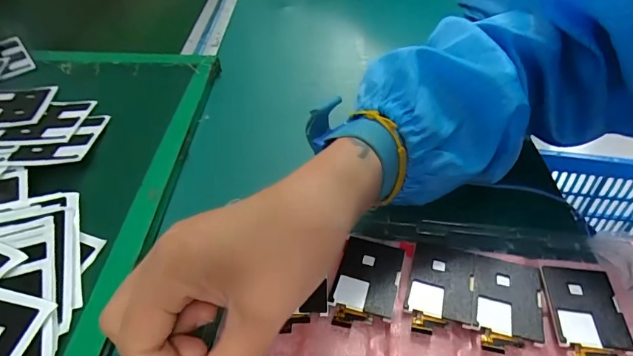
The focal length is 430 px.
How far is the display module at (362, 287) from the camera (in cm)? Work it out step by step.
Edges: (366, 239), (348, 327)
Real size ≈ 5.2 cm
Apparent size = √((366 − 348)² + (327 − 239)²) = 90 px
Distance = focal length × real size / apparent size = 430 × 5.2 / 90 = 24.8 cm
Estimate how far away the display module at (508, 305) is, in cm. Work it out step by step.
Edges: (476, 256), (542, 343)
Real size ≈ 5.9 cm
Apparent size = √((542 − 476)² + (343 − 256)²) = 109 px
Distance = focal length × real size / apparent size = 430 × 5.9 / 109 = 23.3 cm
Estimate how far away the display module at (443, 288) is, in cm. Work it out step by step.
Edges: (451, 249), (437, 318)
Real size ≈ 4.0 cm
Apparent size = √((451 − 437)² + (318 − 249)²) = 70 px
Distance = focal length × real size / apparent size = 430 × 4.0 / 70 = 24.6 cm
